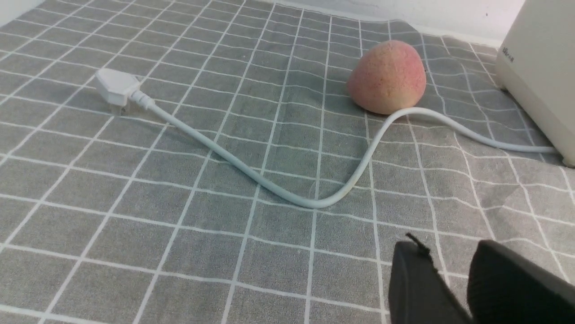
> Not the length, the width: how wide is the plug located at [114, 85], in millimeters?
31 mm
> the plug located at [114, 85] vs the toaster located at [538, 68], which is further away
the toaster
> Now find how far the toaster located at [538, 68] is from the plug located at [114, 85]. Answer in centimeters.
45 cm
